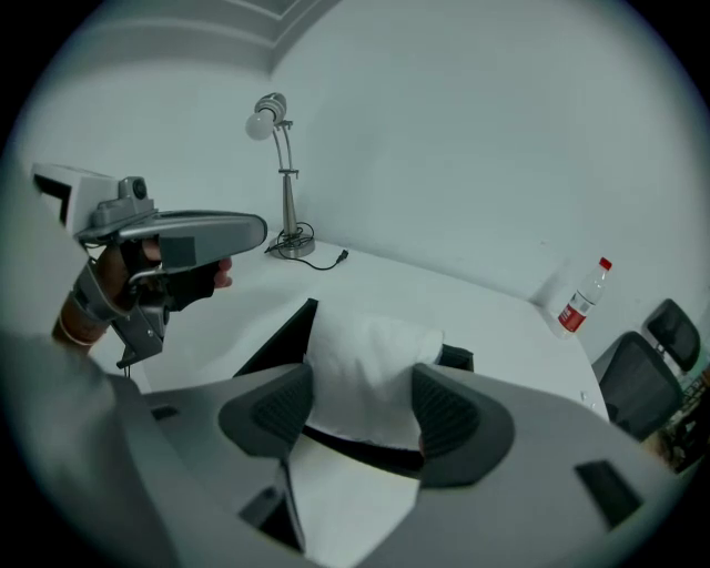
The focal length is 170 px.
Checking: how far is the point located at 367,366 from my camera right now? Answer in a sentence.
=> The camera sees the point located at 367,366 at a depth of 9.4 cm.
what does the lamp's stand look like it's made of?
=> silvery metal
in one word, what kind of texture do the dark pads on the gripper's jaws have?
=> ridged
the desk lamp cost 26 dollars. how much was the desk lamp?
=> it was 26 dollars.
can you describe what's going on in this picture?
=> a gripper is holding a piece of white cloth-like material over something black on a white table. a desk lamp with a bare bulb and a bottle with a red cap sit further back, and another handheld gripper device is held up on the left. a couple of dark chairs are visible off to the right.
